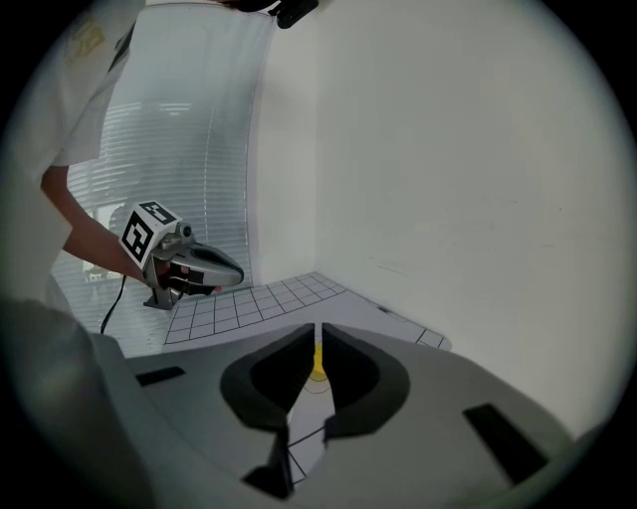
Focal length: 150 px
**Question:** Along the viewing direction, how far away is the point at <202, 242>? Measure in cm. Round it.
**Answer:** approximately 45 cm

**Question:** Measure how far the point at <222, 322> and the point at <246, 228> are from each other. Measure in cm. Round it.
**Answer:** approximately 33 cm

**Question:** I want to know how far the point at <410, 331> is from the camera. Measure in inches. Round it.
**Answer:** approximately 13 in

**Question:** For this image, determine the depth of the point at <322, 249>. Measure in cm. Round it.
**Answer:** approximately 65 cm

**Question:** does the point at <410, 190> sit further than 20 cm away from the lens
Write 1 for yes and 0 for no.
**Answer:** 1

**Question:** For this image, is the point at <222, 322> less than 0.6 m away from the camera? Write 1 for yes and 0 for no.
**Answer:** 1

